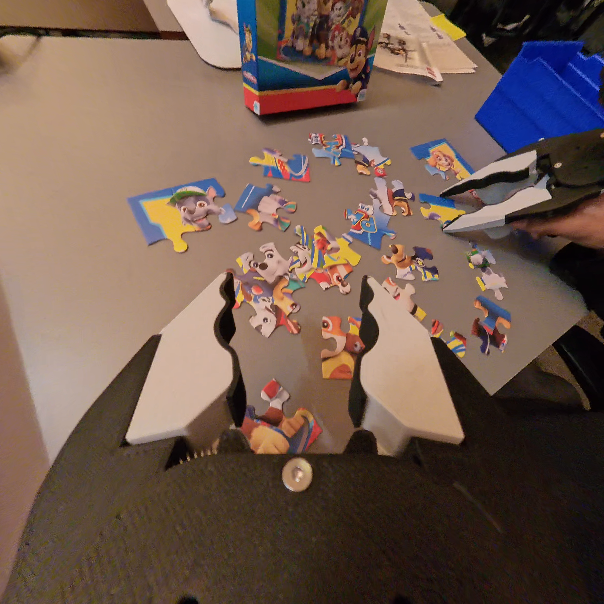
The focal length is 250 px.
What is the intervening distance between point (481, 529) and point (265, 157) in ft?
1.141

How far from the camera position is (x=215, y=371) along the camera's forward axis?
0.077 m

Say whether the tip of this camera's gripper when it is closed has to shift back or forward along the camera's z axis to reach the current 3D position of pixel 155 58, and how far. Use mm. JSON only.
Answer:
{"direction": "forward", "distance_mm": 171}

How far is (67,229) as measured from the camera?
8.61 inches

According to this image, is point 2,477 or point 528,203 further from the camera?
point 528,203

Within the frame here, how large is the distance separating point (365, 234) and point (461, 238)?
143mm

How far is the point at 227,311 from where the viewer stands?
104mm

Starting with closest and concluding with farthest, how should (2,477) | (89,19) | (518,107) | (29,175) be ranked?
1. (2,477)
2. (29,175)
3. (89,19)
4. (518,107)

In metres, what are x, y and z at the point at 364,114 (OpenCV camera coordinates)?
(0.096, -0.287, 0.389)

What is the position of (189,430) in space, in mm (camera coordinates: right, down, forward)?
(-27, 31, 62)

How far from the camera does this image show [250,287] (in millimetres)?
240

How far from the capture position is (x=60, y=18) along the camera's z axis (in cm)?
30.7

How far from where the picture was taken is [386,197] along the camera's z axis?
1.094 ft

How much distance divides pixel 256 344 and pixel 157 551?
0.182 metres

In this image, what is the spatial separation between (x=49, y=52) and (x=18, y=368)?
35.5 cm

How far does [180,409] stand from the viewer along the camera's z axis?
66 millimetres

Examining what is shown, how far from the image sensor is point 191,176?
0.886 ft

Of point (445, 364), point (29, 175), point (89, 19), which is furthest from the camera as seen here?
point (89, 19)

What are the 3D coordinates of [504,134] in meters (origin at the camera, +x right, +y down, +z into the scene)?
(0.353, -0.292, 0.441)

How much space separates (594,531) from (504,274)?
257mm

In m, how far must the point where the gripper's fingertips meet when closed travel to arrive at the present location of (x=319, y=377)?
0.110

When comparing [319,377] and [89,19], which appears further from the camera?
[89,19]

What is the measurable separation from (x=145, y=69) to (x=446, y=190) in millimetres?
415

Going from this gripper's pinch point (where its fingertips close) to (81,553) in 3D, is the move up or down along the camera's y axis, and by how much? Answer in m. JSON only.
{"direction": "down", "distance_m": 0.057}

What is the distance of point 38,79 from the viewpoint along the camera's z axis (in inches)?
10.56

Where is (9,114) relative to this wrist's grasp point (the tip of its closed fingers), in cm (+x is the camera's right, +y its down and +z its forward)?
(-28.3, -16.7, 9.3)

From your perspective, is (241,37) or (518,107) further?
(518,107)
